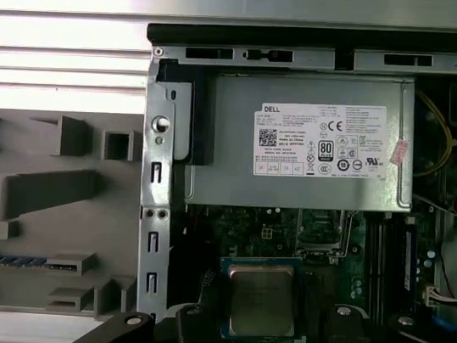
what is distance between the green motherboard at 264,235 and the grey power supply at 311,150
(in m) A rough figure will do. about 0.16 m
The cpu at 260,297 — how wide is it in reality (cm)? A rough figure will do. about 3 cm
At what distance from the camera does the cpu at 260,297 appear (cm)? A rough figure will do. about 15 cm
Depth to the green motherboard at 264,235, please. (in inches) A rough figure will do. about 13 in
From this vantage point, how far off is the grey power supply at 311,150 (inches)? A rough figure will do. about 8 in
